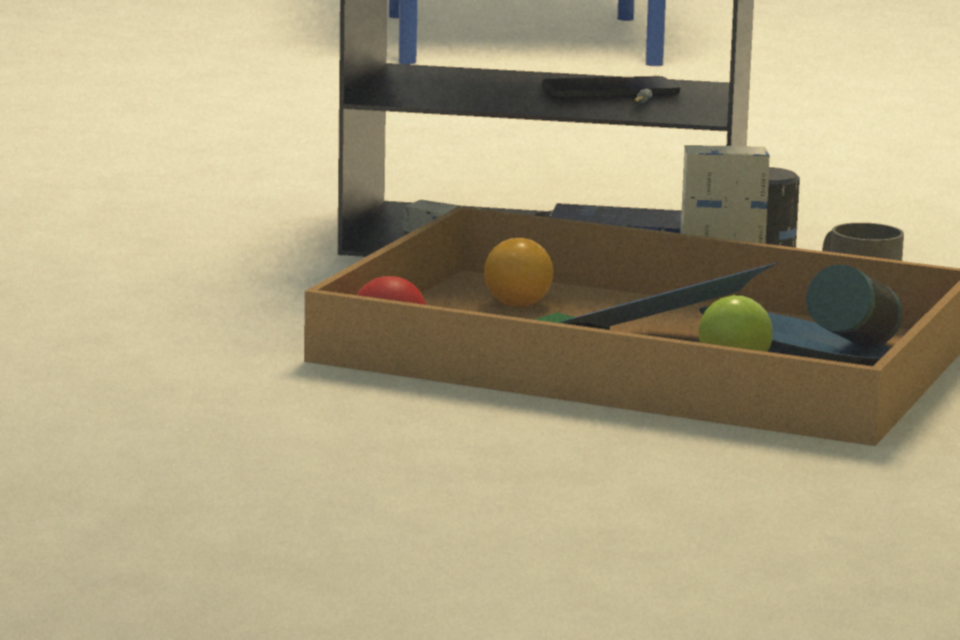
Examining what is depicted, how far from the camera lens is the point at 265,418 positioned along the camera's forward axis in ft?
9.292

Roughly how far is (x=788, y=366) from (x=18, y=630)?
84.6 cm

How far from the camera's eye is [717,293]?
2.959 m

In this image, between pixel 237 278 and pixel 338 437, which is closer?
pixel 338 437

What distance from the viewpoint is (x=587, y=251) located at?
129.47 inches

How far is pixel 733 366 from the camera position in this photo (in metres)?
2.830

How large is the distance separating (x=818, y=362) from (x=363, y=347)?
476 millimetres

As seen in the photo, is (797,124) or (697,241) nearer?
(697,241)

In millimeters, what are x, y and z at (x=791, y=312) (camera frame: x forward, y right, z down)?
(3213, 339, -8)

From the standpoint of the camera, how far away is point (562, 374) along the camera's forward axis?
290.2 cm

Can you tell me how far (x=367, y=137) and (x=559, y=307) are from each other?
0.424 metres

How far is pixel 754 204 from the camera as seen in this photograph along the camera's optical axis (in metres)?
3.258

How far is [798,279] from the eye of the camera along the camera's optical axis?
10.499ft

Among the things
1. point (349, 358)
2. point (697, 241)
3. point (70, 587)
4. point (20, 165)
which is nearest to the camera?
point (70, 587)

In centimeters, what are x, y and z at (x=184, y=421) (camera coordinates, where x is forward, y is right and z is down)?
(281.8, -28.2, 9.7)

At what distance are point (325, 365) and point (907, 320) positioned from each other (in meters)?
0.638

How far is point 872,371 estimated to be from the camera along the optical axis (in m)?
2.777
